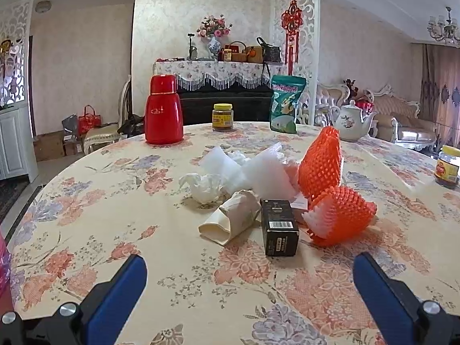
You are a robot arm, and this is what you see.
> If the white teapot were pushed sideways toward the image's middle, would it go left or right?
left
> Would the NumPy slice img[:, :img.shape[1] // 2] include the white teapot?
no
